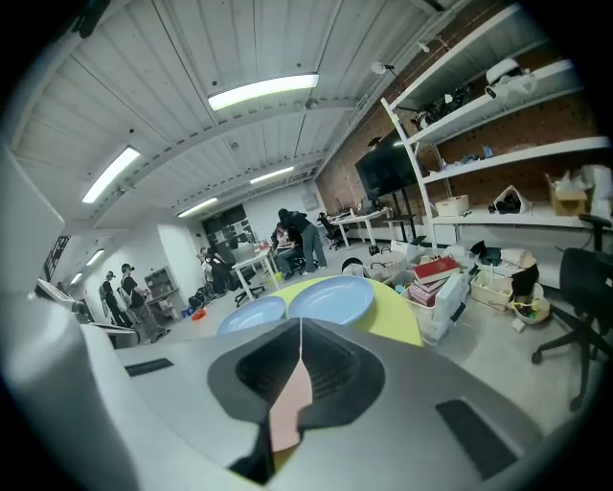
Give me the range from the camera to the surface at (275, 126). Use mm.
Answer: Roughly 2137 mm from the viewpoint.
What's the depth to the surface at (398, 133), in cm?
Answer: Roughly 122 cm from the viewpoint.
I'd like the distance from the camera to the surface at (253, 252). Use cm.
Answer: Estimated at 225 cm.
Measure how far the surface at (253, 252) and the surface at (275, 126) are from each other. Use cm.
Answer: My estimate is 231 cm.
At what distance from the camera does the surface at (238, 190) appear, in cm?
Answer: Approximately 416 cm.
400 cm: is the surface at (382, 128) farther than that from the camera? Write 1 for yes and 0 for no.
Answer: 0
